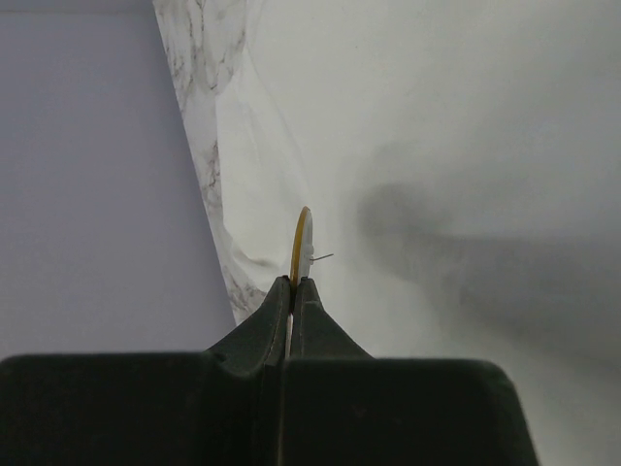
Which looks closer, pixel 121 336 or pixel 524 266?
pixel 524 266

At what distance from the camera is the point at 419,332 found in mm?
168

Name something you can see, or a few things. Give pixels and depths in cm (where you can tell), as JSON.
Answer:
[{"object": "shirt", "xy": [437, 116], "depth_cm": 12.9}, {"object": "gold brooch", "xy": [303, 243]}]

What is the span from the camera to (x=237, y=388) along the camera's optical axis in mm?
43

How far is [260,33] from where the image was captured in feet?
0.72

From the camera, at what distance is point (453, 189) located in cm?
13.2

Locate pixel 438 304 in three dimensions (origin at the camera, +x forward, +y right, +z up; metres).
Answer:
(0.154, 0.051, -0.027)

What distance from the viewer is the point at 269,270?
0.27m

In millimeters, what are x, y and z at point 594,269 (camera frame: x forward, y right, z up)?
(98, 74, -8)

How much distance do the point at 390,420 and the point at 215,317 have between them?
520 millimetres

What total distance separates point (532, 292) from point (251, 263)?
0.20 metres

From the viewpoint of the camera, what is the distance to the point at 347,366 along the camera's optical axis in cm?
3.3

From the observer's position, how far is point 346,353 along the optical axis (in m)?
0.08

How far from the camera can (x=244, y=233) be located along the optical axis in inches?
10.66

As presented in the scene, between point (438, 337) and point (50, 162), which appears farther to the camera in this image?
point (50, 162)

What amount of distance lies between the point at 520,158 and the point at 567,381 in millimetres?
68

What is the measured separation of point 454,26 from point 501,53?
0.062 feet
